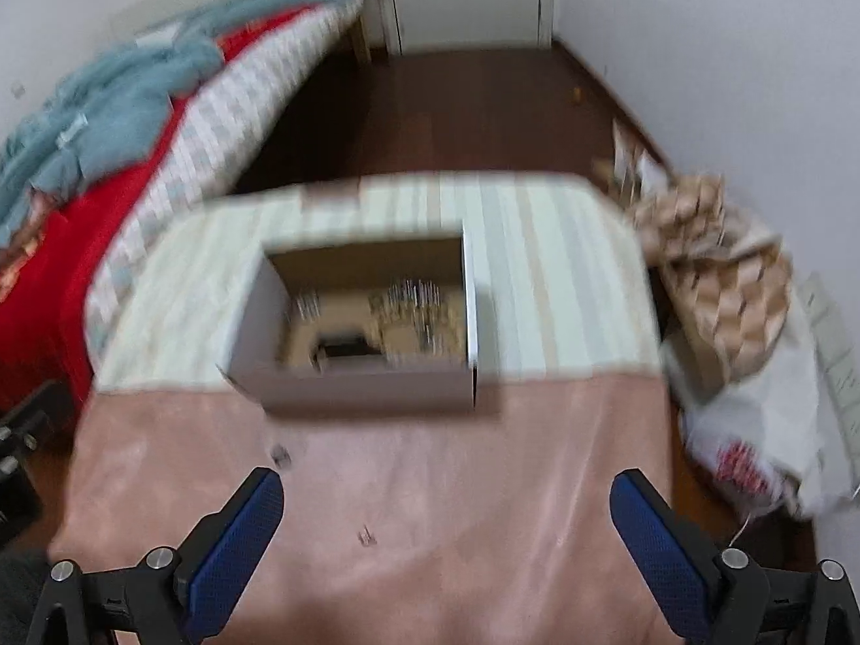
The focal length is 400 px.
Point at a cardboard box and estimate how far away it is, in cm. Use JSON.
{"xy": [319, 369], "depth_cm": 25.3}
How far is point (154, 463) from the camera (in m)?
0.292
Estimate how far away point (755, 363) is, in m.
0.546
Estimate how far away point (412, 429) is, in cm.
30.1
